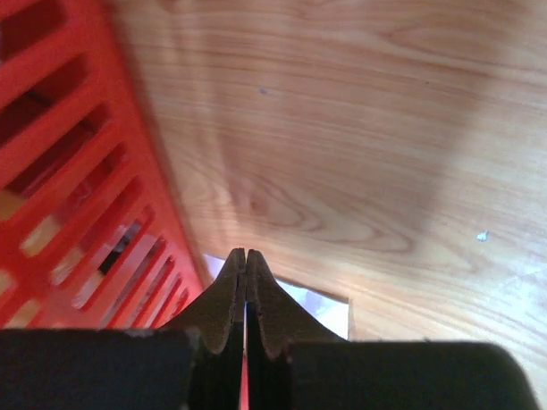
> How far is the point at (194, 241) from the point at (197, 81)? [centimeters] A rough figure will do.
Around 10 cm
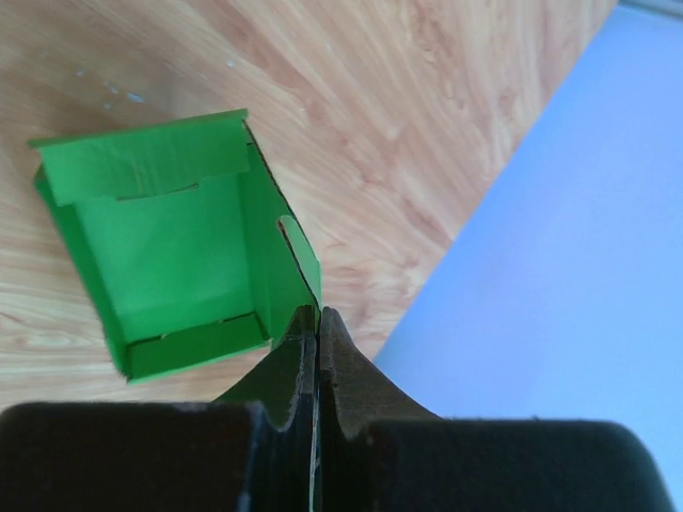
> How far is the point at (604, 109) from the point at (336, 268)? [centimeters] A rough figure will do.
Around 54 cm
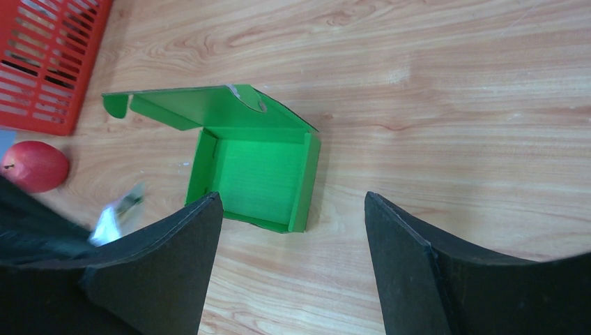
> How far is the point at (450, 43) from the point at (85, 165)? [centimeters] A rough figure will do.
Around 50 cm
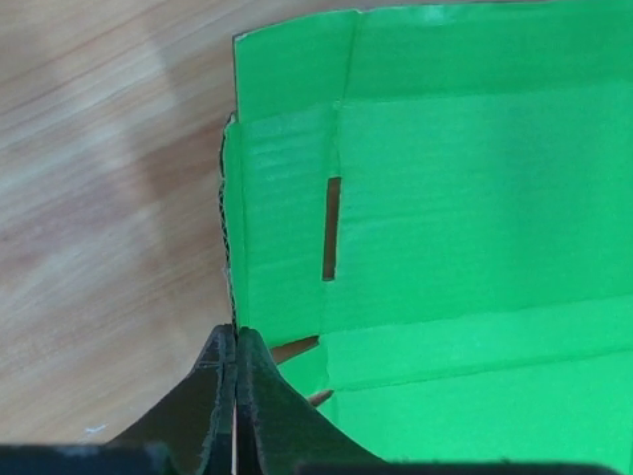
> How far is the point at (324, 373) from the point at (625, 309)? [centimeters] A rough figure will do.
Around 11 cm
